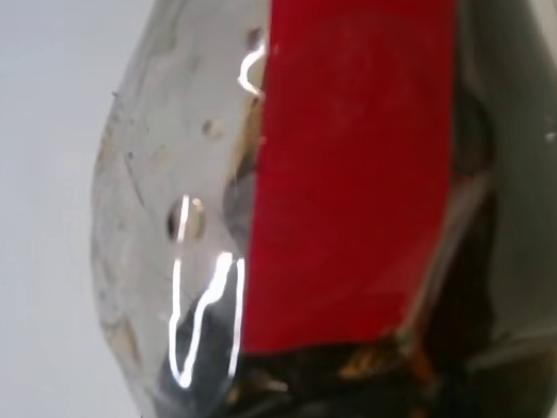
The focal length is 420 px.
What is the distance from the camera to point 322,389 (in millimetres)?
63

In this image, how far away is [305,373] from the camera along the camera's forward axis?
66 millimetres

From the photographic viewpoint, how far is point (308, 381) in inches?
2.54

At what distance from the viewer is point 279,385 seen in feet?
0.215

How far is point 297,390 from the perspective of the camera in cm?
6.4

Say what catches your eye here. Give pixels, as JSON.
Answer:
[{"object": "bottle", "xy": [354, 222]}]

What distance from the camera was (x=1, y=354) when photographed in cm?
31.3
